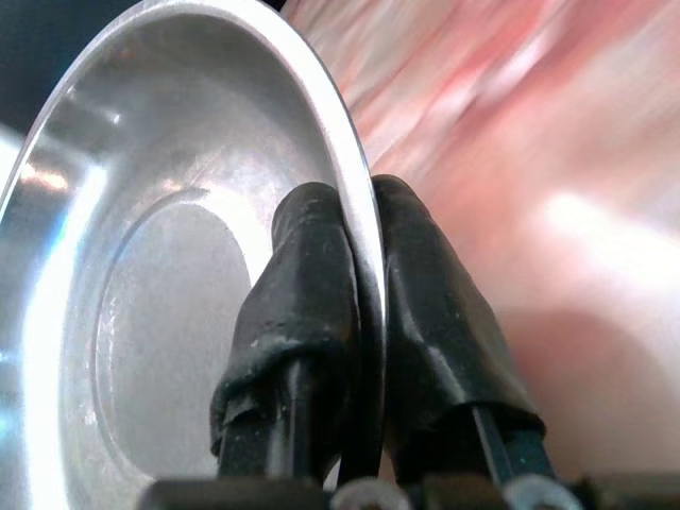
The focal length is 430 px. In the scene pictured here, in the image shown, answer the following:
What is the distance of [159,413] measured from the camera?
5.53 inches

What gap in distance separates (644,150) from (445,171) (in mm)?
83

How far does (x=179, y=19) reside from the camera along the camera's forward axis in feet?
0.38

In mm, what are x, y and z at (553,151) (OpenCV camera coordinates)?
(78, -35, 155)

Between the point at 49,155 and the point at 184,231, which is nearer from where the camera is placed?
the point at 184,231

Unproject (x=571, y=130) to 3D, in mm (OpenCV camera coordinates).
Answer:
(84, -43, 154)

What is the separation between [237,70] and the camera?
0.391ft

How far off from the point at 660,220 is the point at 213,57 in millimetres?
131

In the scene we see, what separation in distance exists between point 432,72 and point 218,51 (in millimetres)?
178

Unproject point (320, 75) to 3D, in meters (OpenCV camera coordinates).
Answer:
(-0.003, -0.032, 0.079)

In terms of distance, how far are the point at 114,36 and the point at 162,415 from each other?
122 mm

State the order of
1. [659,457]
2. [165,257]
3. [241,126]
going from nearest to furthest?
[659,457], [241,126], [165,257]

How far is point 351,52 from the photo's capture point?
413mm

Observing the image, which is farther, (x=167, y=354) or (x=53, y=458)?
(x=53, y=458)

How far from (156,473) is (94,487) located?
0.04m

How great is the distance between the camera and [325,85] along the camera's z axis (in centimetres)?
7.8

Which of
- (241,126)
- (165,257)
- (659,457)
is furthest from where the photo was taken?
(165,257)

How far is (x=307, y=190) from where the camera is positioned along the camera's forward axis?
0.261 feet

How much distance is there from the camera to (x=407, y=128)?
0.25 metres

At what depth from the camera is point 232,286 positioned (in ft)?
0.43

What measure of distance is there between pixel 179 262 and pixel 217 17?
8.1 centimetres

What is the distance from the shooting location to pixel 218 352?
127 mm

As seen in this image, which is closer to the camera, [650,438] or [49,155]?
[650,438]
